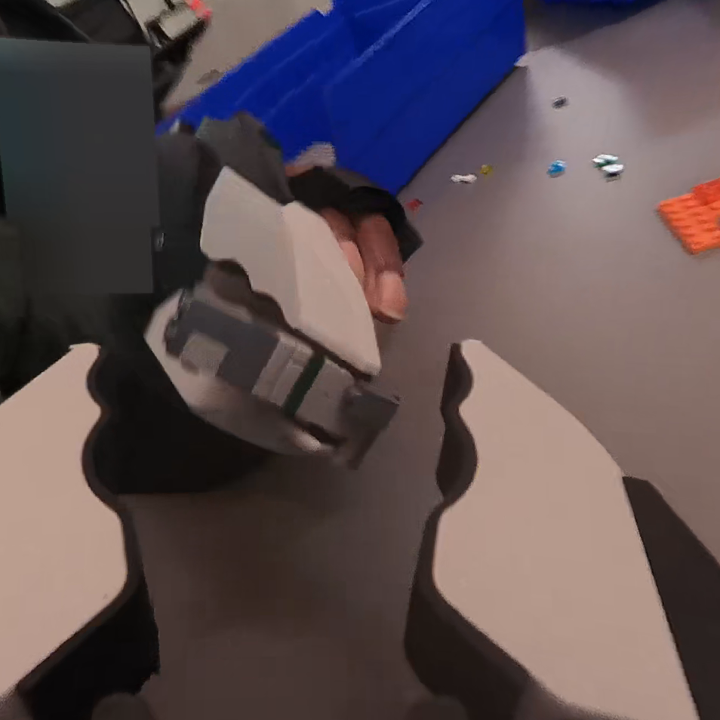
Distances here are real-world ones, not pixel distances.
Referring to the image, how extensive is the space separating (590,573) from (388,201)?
0.508 ft

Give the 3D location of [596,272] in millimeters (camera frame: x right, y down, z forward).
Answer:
(117, -44, 334)

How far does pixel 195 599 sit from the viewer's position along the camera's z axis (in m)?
0.255

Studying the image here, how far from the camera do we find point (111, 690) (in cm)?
6.7

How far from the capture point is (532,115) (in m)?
0.501

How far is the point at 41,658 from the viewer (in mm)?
59

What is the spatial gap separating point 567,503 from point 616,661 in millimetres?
24

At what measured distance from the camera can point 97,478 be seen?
0.083 meters

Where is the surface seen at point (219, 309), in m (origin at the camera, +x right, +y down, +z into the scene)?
(-0.033, -0.011, 0.137)

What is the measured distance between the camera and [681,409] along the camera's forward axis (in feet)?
0.832

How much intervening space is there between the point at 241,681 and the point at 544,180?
13.82 inches

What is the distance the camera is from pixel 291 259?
6.42 inches

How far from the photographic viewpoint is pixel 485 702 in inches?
2.70

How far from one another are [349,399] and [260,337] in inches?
1.05

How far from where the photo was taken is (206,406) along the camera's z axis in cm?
17.5

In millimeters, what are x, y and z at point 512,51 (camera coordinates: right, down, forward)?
(126, -269, 568)

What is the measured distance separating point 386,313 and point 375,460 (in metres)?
0.111
